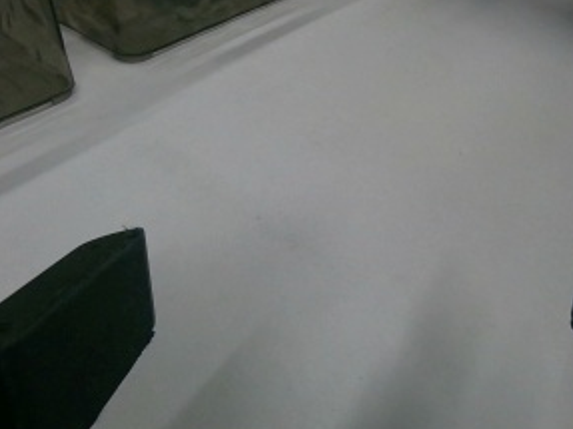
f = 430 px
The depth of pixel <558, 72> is 269 mm.
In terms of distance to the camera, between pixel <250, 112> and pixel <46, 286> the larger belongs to pixel <250, 112>.
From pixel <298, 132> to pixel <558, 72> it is 196 mm.
